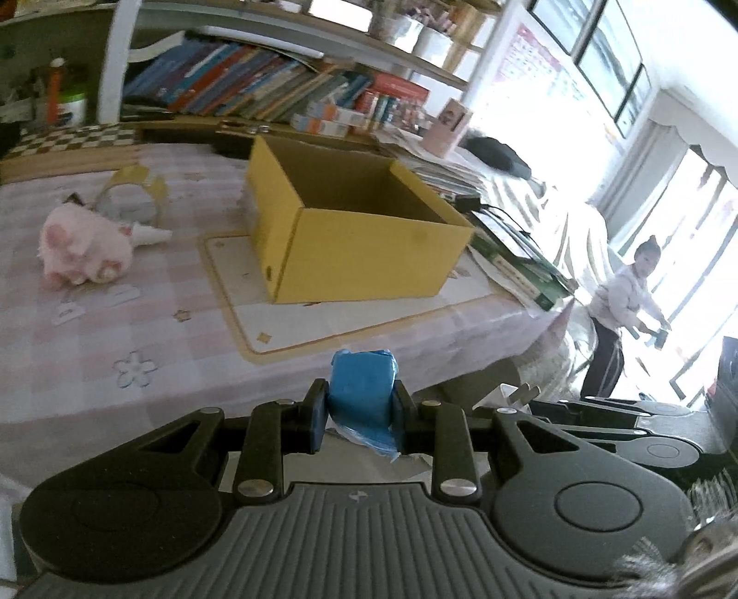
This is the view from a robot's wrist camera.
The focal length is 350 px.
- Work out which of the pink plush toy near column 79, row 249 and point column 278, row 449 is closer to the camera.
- Point column 278, row 449
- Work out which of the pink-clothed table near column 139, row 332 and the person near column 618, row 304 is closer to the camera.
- The pink-clothed table
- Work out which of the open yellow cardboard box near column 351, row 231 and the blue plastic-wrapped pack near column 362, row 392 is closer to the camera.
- The blue plastic-wrapped pack
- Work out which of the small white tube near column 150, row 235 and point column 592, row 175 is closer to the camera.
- The small white tube near column 150, row 235
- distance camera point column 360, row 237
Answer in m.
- 0.343 metres
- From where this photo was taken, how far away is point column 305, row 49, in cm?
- 64.4 centimetres
